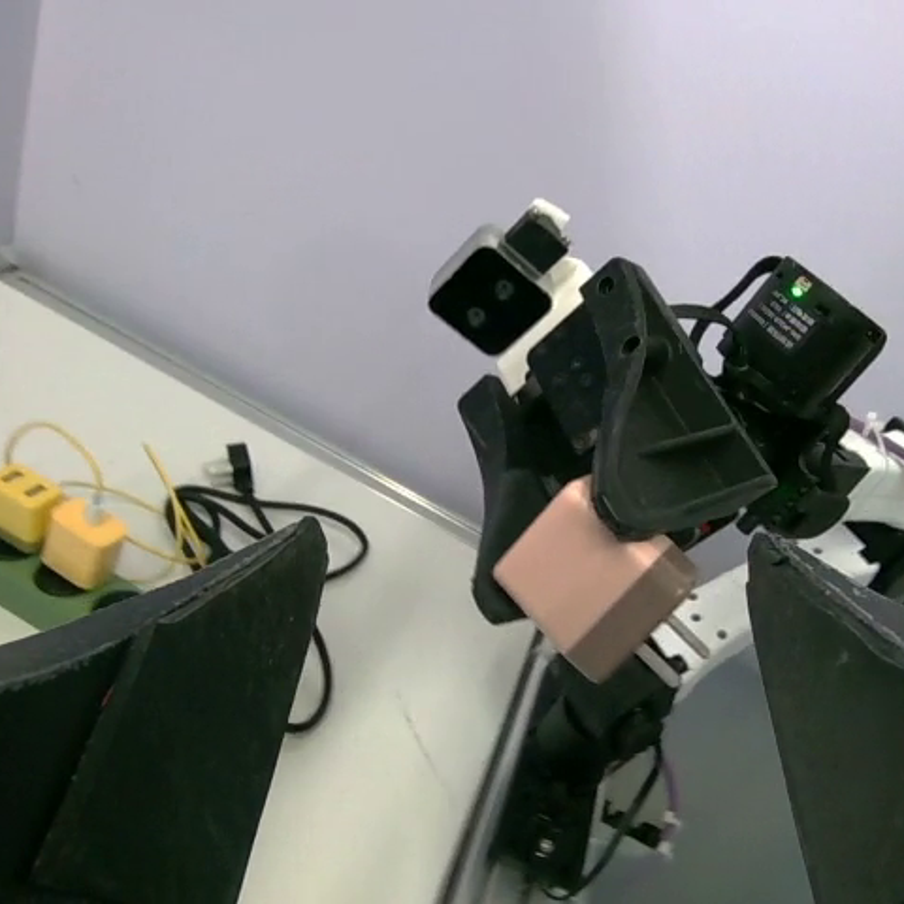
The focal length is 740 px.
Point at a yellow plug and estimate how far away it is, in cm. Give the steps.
Pixel: (21, 498)
Edges: (1, 535), (33, 471)
Size in pixels = √((33 - 1)² + (535 - 471)²) = 72 px
Actual size ≈ 4.6 cm
Depth = focal length × actual size / size in pixels = 740 × 4.6 / 72 = 47.3 cm
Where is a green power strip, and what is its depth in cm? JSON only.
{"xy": [8, 575], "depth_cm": 46.9}
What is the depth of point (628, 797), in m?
0.587
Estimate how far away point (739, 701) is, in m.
0.770
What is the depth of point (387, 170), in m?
0.702
